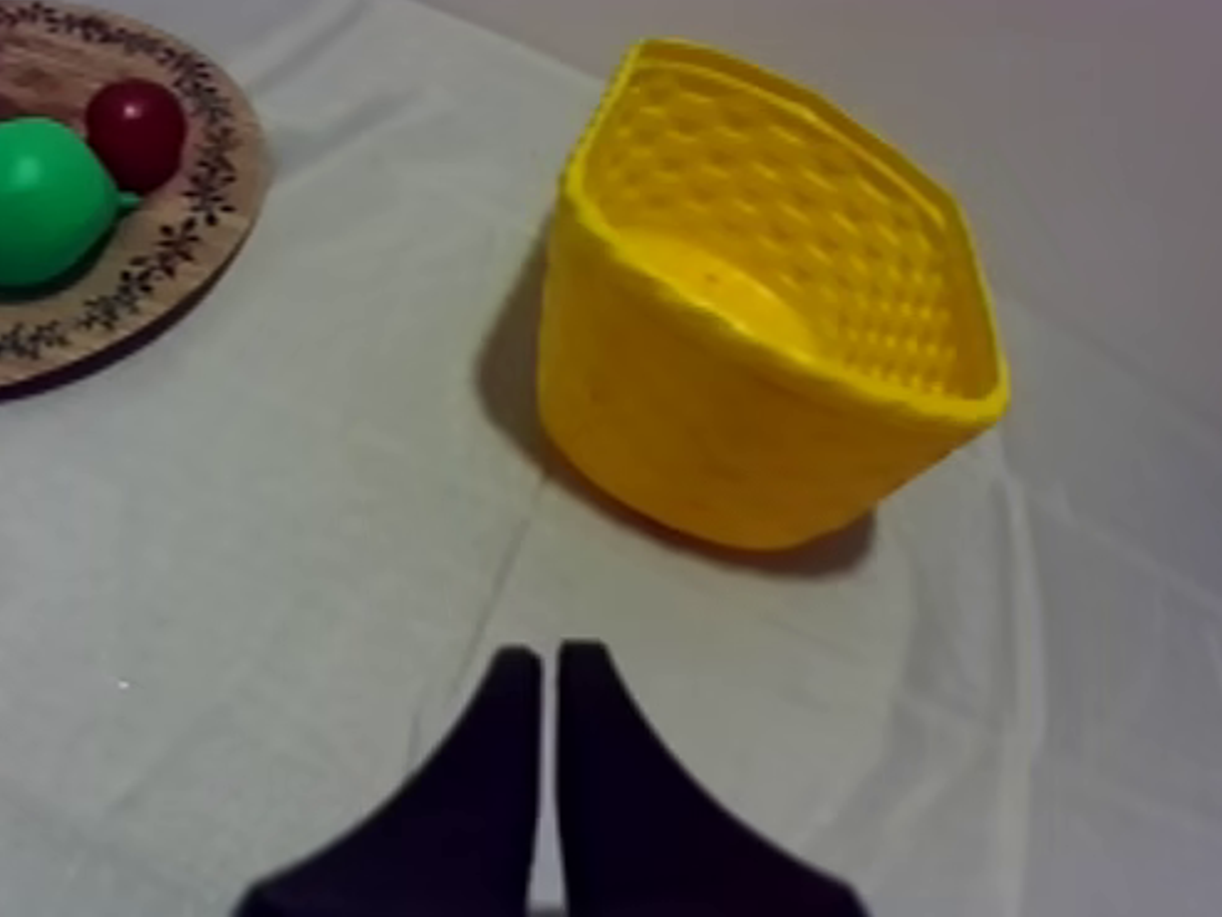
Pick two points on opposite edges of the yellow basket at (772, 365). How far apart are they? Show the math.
Actual size ≈ 16.4 cm
Edges: (555, 210), (975, 434)
Size in the image = √((975 - 555)² + (434 - 210)²) = 476 px
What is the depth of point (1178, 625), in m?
0.467
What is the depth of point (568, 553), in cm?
34.1
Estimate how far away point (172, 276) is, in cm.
33.9
